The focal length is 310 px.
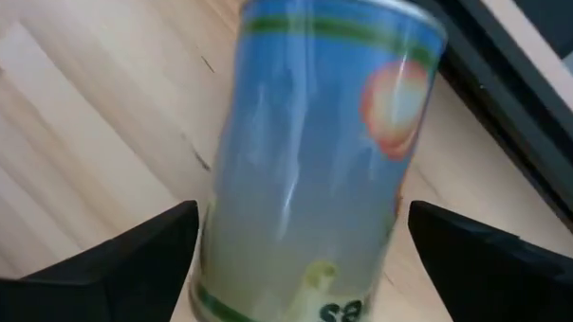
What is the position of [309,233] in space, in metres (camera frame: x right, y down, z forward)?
(0.006, 0.019, 0.079)

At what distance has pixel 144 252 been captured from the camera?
0.07 metres

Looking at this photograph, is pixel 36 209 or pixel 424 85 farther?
pixel 36 209

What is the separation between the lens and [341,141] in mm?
77

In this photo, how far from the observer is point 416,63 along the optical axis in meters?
0.08

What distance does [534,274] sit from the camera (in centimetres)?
6.2

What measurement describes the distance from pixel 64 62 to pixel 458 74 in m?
0.19

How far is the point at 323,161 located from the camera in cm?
7.7

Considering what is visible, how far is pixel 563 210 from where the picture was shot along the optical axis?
0.14 metres

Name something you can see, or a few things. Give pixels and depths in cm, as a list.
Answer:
- toppled can (315, 167): 7.7 cm

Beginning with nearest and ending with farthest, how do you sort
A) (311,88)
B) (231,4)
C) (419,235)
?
(311,88) < (419,235) < (231,4)

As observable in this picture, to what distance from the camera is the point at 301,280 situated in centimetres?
8.0

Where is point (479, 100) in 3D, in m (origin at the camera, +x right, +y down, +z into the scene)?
(0.084, -0.026, 0.134)

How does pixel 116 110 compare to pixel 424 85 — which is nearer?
pixel 424 85

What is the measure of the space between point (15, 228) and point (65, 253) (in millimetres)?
31

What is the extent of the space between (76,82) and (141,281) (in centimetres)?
12.8

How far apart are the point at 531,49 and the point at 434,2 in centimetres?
4.5

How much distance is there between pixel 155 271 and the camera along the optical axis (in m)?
0.07
